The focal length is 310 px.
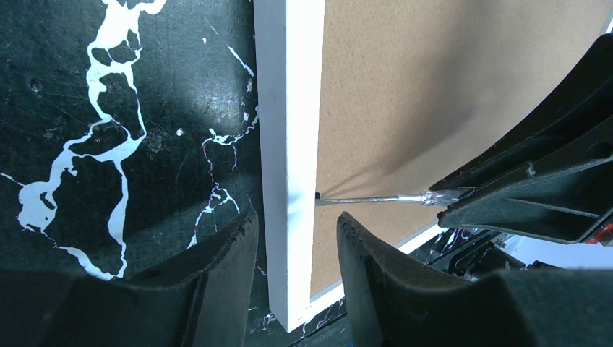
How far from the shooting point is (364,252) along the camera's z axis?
9.0 centimetres

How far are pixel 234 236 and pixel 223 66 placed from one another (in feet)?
0.242

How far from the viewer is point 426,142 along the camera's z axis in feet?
0.733

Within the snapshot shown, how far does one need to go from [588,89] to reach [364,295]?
16.6 centimetres

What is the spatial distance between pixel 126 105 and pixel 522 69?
0.305 metres

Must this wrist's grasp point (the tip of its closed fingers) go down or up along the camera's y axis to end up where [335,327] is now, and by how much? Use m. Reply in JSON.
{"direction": "down", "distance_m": 0.140}

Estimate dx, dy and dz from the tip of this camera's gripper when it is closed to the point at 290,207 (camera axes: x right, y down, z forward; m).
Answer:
(-0.003, -0.002, 0.010)

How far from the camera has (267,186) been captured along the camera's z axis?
0.168 m

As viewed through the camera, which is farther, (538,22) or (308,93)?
(538,22)

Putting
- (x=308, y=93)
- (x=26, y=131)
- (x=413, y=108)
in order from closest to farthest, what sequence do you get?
(x=26, y=131) < (x=308, y=93) < (x=413, y=108)

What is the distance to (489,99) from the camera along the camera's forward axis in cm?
25.5

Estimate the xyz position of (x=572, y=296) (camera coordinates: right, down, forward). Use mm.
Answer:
(28, 12, 32)

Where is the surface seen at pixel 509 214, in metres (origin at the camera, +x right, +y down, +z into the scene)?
(0.122, 0.022, 0.181)

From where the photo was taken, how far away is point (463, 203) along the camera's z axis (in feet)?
0.574

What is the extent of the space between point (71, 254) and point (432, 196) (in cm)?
18.5

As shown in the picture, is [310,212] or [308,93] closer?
[308,93]

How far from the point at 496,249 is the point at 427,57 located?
0.450 m

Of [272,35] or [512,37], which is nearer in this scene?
[272,35]

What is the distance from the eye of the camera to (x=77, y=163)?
11.6 cm

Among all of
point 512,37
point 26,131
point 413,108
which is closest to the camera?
point 26,131

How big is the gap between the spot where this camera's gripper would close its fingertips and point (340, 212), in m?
0.056

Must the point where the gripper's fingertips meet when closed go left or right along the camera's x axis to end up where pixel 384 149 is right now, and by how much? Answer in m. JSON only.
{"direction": "right", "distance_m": 0.055}

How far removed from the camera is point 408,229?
0.269m

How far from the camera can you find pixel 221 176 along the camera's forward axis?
0.157 m

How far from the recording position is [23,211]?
4.42 inches

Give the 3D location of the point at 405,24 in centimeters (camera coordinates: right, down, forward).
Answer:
(5.4, -7.8, 16.0)

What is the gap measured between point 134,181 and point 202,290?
88 mm
